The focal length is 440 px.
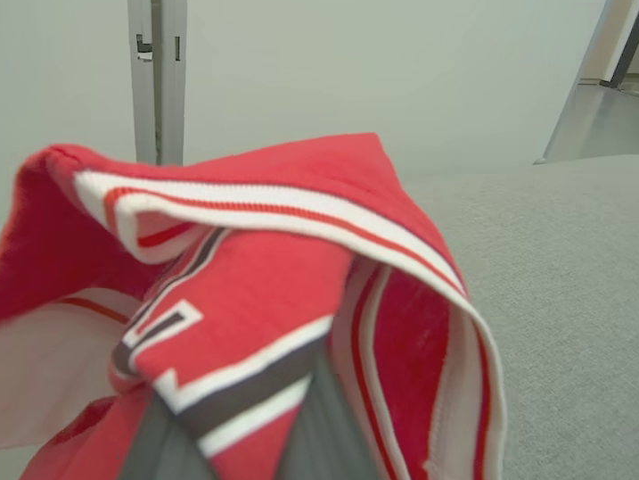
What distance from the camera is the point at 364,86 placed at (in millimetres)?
825

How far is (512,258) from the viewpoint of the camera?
458 mm

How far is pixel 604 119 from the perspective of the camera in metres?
2.870

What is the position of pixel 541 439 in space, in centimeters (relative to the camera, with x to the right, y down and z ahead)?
(13.0, 11.8, 28.0)

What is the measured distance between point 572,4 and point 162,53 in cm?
84.1

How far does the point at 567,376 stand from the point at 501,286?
98 millimetres

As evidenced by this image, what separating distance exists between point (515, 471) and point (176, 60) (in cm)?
64.2

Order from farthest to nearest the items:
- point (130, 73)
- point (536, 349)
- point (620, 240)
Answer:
point (130, 73), point (620, 240), point (536, 349)

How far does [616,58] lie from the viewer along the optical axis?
352.1cm

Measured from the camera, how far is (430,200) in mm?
565

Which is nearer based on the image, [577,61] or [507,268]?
[507,268]

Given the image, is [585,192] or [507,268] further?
[585,192]

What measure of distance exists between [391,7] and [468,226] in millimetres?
463

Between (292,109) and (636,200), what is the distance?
0.512m

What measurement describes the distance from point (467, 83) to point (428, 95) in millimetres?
95

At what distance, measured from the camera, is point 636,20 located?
3372mm

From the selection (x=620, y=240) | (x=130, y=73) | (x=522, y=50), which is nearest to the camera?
(x=620, y=240)

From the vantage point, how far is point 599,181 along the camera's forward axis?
2.296ft

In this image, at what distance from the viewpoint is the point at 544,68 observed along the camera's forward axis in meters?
1.026

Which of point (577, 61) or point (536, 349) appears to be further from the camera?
point (577, 61)

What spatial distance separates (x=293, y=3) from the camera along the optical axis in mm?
684

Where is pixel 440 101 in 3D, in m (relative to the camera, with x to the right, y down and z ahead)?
(0.239, -0.279, 0.932)

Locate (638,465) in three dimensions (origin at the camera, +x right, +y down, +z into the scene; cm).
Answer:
(18.3, 13.0, 27.8)
